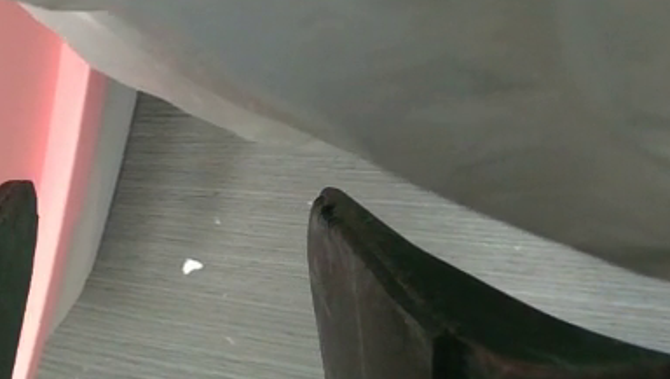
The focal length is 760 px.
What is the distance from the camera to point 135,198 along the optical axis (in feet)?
1.126

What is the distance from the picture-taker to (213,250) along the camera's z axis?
0.338 meters

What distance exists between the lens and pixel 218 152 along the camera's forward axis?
1.061 feet

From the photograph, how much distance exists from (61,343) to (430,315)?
0.338 metres

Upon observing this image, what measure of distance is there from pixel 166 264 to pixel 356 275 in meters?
0.251

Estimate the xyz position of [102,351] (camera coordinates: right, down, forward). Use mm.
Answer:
(-118, 82, 376)

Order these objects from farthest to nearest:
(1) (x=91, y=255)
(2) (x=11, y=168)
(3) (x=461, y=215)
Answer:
(1) (x=91, y=255)
(3) (x=461, y=215)
(2) (x=11, y=168)

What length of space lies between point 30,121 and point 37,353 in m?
0.103

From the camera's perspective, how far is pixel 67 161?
0.809ft

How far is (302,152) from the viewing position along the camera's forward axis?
31.1 cm

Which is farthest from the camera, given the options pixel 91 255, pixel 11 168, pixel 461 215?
pixel 91 255

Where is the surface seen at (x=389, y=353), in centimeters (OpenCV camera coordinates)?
(0.6, 2.0, 9.7)

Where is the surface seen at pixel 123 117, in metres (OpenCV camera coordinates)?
(-0.087, -0.029, 0.300)

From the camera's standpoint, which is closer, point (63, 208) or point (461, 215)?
point (63, 208)

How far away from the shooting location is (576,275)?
0.960 feet

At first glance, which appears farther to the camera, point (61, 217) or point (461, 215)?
point (461, 215)

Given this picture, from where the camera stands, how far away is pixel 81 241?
29.9 cm

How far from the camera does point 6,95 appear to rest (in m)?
0.221

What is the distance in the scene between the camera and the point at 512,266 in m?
0.299

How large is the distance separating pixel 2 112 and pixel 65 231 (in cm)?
5.5

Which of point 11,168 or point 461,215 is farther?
point 461,215

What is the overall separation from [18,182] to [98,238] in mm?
201
